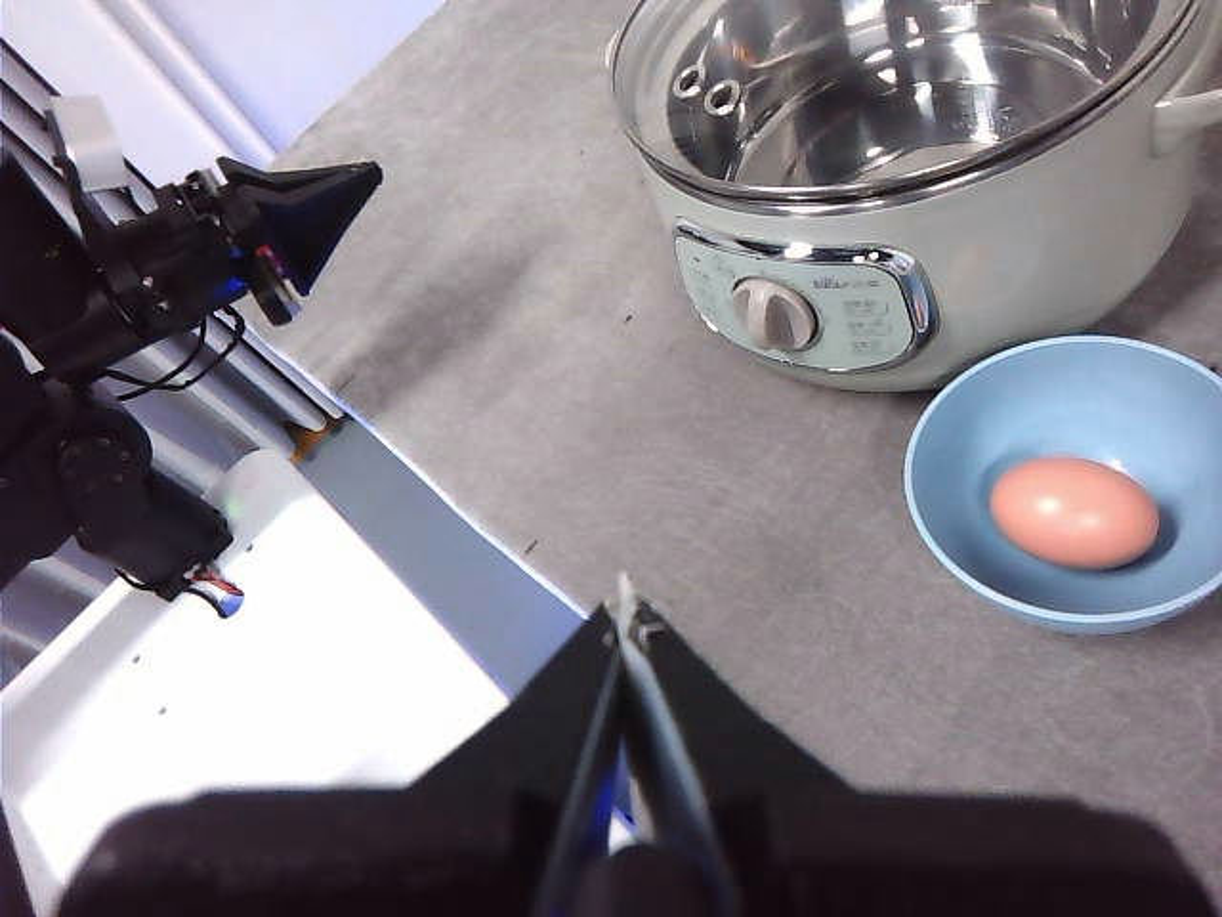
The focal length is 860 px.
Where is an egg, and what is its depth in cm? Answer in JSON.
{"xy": [1075, 511], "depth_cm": 32.5}
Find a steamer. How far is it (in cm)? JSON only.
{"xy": [1012, 287], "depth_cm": 33.7}
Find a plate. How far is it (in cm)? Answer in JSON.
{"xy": [984, 413], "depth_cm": 35.8}
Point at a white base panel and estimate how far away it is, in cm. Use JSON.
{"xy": [287, 667], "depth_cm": 47.9}
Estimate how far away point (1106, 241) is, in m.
0.34
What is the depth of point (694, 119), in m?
0.41
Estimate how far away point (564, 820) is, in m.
0.08
